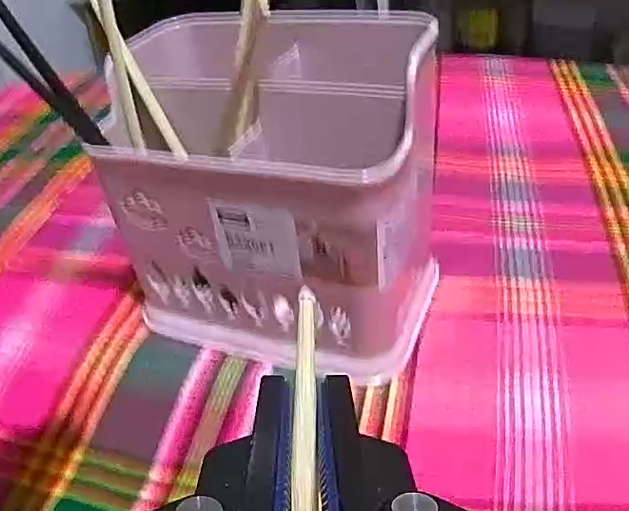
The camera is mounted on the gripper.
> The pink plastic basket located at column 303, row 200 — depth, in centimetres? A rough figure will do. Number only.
22
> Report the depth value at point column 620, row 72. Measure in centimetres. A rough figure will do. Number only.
52
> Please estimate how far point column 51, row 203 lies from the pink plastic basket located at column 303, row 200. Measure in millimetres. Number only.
291
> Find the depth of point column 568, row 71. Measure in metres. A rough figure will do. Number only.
0.53
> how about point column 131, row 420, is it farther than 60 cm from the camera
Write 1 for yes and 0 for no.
0
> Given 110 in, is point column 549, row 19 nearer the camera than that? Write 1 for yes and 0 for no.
1
